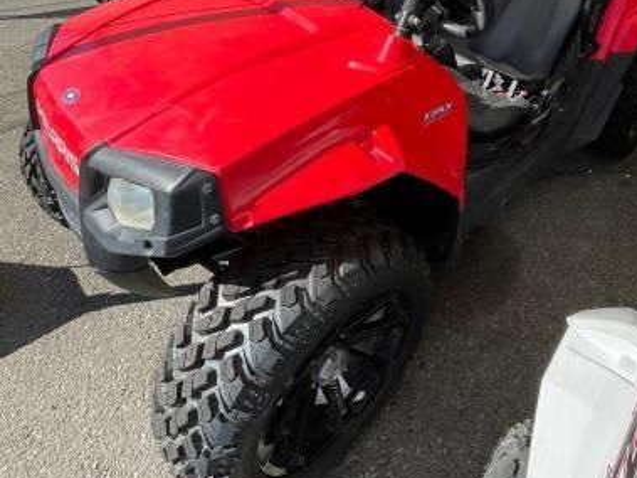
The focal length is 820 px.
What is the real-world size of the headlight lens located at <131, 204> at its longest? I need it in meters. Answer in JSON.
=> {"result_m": 0.11}
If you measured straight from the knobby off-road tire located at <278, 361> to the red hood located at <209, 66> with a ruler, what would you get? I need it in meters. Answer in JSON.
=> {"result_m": 0.60}
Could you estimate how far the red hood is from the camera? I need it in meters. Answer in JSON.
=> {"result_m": 1.66}
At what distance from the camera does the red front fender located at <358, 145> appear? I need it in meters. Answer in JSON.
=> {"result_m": 1.57}
